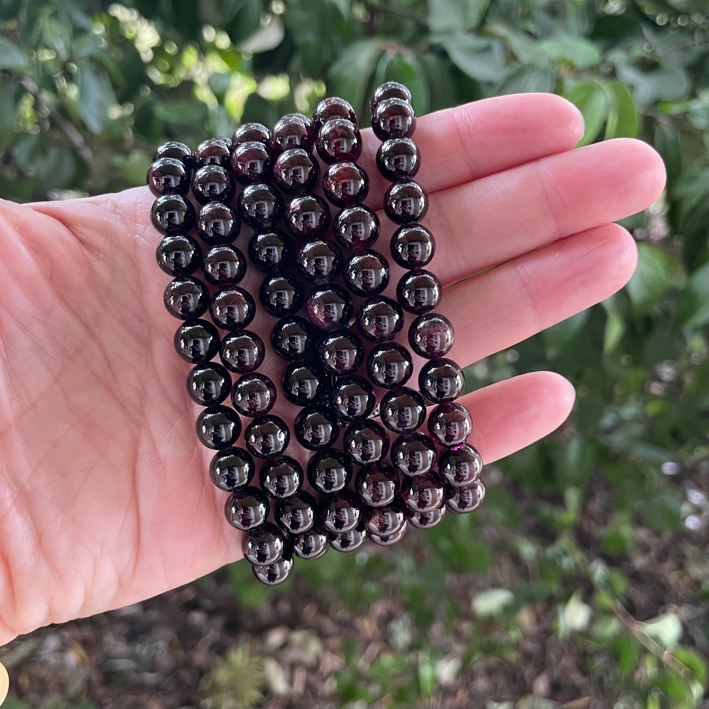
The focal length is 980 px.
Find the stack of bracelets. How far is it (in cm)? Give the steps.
Pixel: (314, 334)
Endpoints: (275, 125), (356, 546)
Span in pixels = √((356 - 275)² + (546 - 125)²) = 429 px
Physical span ≈ 7.6 cm
Distance = focal length × physical span / span in pixels = 980 × 7.6 / 429 = 17.4 cm
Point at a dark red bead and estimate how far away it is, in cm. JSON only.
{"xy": [380, 319], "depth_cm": 17.1}
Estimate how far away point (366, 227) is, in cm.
17.1
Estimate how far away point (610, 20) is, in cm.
20.4
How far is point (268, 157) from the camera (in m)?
0.18
